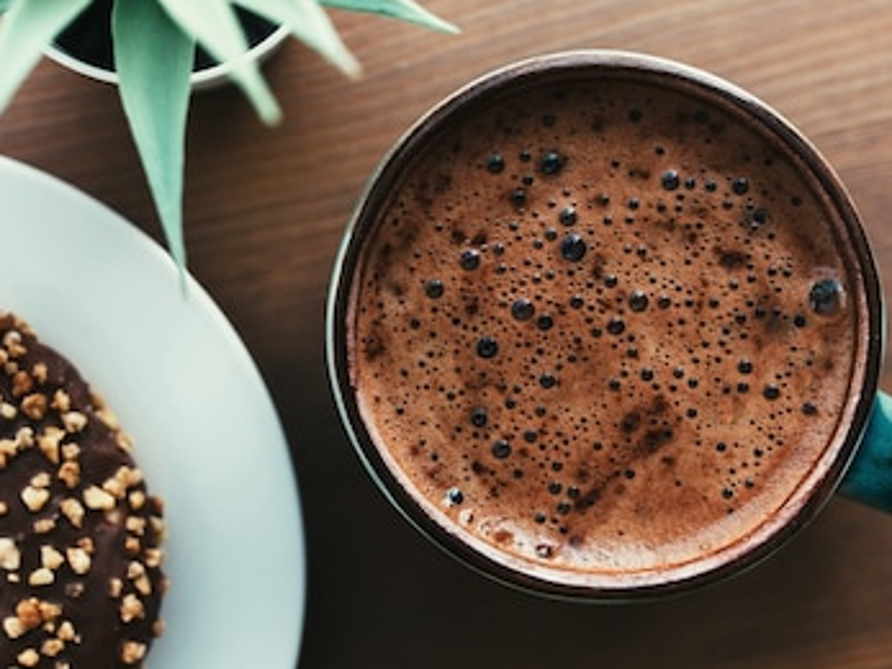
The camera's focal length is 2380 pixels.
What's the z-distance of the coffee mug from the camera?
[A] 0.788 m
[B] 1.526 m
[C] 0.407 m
[C] 0.407 m
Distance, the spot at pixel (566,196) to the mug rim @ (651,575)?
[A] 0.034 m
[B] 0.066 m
[B] 0.066 m
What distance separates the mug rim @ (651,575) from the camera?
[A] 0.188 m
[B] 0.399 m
[B] 0.399 m
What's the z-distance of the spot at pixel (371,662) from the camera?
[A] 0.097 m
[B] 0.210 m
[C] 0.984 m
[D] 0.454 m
[D] 0.454 m
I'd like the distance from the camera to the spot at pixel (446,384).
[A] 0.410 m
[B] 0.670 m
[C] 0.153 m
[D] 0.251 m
[A] 0.410 m
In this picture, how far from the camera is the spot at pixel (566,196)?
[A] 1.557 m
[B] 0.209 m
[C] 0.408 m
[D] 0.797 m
[C] 0.408 m
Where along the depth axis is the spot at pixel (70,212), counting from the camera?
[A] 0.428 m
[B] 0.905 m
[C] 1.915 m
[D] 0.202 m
[A] 0.428 m
